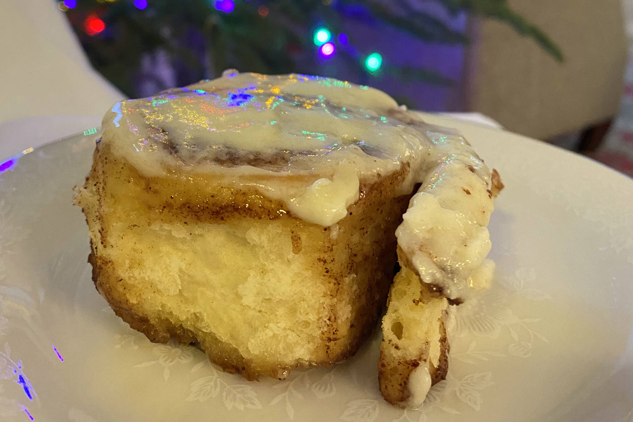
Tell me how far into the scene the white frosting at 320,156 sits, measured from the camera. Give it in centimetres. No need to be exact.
16 centimetres

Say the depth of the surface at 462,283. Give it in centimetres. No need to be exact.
15 centimetres

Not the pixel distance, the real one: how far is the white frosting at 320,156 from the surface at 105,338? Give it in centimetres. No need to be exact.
7 centimetres

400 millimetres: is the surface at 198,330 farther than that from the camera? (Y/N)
N

